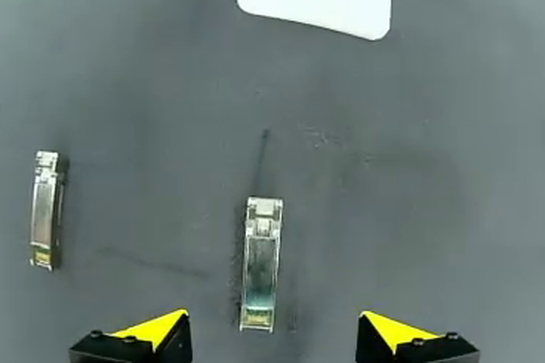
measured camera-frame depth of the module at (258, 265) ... 5 inches
